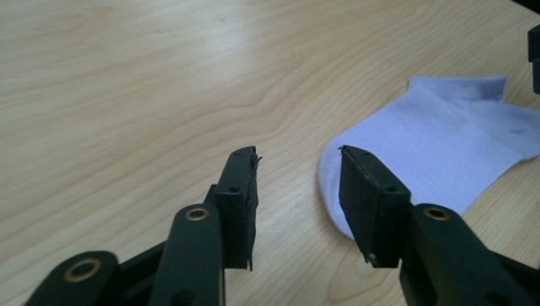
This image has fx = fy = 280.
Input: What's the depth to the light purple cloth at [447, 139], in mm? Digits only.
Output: 190
